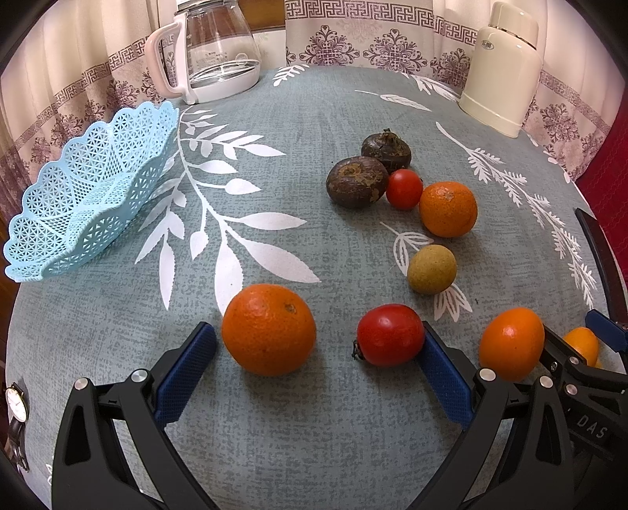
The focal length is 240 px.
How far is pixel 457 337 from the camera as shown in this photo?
10.6 centimetres

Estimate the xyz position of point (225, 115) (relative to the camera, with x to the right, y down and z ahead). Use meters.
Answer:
(-0.107, -0.176, 0.251)

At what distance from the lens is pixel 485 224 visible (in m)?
0.149

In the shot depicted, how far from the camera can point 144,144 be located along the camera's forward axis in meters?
0.190

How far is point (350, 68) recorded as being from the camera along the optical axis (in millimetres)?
376

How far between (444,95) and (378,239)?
41.6 cm

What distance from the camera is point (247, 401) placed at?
9.1cm

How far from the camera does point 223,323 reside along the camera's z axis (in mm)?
89

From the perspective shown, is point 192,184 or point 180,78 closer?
point 192,184

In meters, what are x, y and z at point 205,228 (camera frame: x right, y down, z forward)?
(-0.071, -0.019, 0.150)

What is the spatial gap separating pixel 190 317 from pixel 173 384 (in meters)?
0.052

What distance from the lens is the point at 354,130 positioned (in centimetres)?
21.7

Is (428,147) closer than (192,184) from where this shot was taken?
No

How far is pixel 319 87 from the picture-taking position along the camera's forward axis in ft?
0.981

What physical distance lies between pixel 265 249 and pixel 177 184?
113mm

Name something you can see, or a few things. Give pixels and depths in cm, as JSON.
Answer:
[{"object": "table", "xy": [314, 432], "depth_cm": 8.3}]

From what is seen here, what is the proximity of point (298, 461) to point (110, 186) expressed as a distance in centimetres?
27.8

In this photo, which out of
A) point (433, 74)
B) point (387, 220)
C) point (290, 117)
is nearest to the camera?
point (387, 220)
